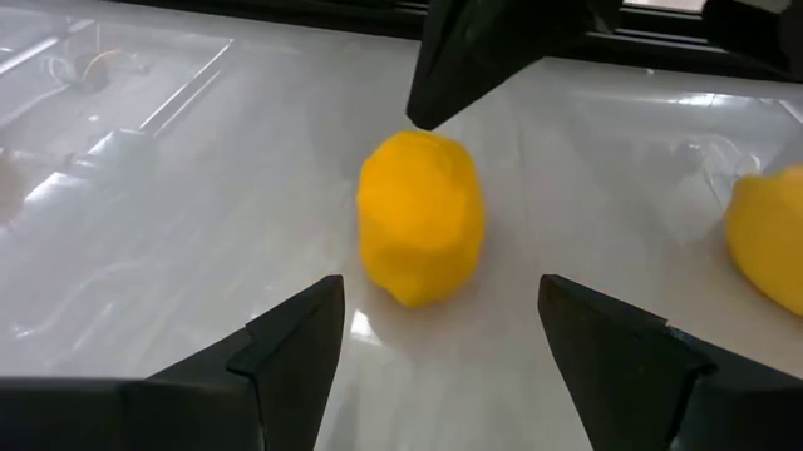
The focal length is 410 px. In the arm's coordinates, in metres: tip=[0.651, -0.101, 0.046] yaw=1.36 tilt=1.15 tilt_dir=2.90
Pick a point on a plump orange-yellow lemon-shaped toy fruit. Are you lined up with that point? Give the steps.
Plump orange-yellow lemon-shaped toy fruit: pixel (419, 194)
Where the gripper would land if lowered vertically: (428, 365)
Offset right in the picture ≈ -0.005 m
Offset up in the picture ≈ 0.039 m
Picture right, in the arm's axes = (cos(yaw), sin(yaw)) = (cos(1.36), sin(1.36)) = (0.209, 0.978)
Picture up, in the arm's axes = (-sin(yaw), cos(yaw)) = (-0.978, 0.209)
Move = offset right × picture right + offset up × picture up = -0.005 × (0.209, 0.978) + 0.039 × (-0.978, 0.209) = (-0.039, 0.003) m
Target = tip + move = (0.651, -0.101) + (-0.039, 0.003) = (0.612, -0.098) m
Length of the move = √((-0.039)² + 0.003²) = 0.039 m
Lined up (within 0.02 m)? 0.039 ≥ 0.02, so no
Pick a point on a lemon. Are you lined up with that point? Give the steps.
Lemon: pixel (765, 208)
Where the gripper would land if lowered vertically: (428, 365)
Offset right in the picture ≈ 0.127 m
Offset up in the picture ≈ 0.050 m
Picture right, in the arm's axes = (cos(yaw), sin(yaw)) = (cos(1.36), sin(1.36)) = (0.209, 0.978)
Picture up, in the arm's axes = (-sin(yaw), cos(yaw)) = (-0.978, 0.209)
Move = offset right × picture right + offset up × picture up = 0.127 × (0.209, 0.978) + 0.050 × (-0.978, 0.209) = (-0.022, 0.135) m
Target = tip + move = (0.651, -0.101) + (-0.022, 0.135) = (0.629, 0.034) m
Length of the move = √((-0.022)² + 0.135²) = 0.137 m
Lined up (within 0.02 m)? 0.137 ≥ 0.02, so no
